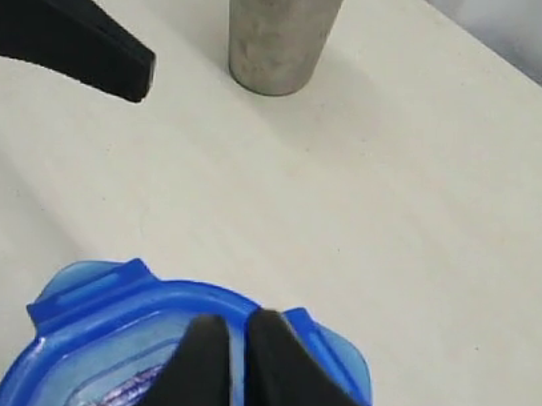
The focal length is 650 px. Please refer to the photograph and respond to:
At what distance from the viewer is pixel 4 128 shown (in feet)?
1.363

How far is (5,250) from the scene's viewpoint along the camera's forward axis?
366 mm

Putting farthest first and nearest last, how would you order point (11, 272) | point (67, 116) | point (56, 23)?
point (67, 116), point (11, 272), point (56, 23)

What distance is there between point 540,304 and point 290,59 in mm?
222

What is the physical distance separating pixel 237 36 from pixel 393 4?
0.620 ft

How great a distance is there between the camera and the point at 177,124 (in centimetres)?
44.8

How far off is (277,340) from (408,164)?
0.383 m

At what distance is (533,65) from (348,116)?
0.558 feet

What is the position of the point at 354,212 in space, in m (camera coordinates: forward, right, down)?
(0.437, 0.054, 0.006)

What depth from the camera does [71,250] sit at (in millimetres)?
375

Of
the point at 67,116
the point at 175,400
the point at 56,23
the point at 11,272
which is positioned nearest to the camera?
the point at 175,400

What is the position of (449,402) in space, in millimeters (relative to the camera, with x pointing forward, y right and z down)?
(379, 99, 112)

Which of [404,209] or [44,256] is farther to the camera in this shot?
[404,209]

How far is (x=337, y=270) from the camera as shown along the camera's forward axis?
408mm

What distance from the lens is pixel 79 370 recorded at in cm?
16.6

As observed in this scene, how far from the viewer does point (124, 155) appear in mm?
424

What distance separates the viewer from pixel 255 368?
0.315ft

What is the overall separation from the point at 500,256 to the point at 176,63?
26.0 centimetres

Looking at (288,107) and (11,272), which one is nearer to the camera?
(11,272)

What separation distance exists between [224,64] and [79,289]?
0.333 metres

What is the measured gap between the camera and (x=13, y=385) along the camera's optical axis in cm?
16.0

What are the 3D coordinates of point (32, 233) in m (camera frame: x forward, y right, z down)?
(0.377, -0.140, 0.018)

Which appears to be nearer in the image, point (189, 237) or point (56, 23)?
point (56, 23)
